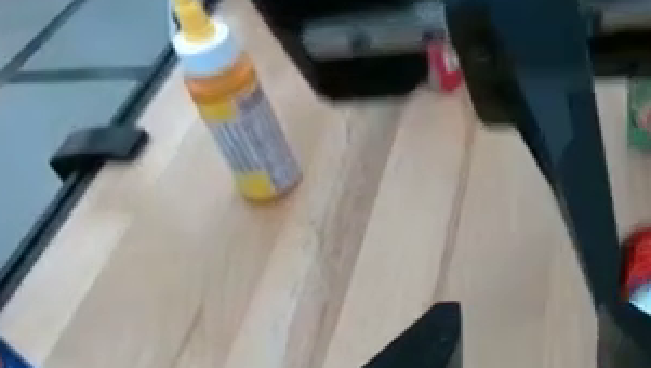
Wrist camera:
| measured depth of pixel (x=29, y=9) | 289.3 centimeters |
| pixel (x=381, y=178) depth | 38.4 centimeters |
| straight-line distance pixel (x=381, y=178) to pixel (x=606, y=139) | 12.3 centimeters |
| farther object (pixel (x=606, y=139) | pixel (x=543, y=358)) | Pixel (x=606, y=139) |
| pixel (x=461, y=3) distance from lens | 15.4 centimeters |
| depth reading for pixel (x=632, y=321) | 9.0 centimeters |
